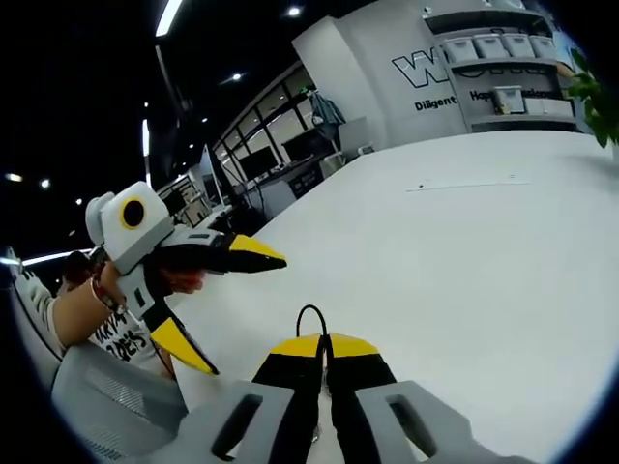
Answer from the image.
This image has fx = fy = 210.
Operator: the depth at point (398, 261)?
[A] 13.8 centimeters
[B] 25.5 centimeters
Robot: B
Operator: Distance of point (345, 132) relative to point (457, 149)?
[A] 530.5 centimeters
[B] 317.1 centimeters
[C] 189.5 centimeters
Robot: C
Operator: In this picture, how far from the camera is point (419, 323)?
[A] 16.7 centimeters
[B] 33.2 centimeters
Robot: A
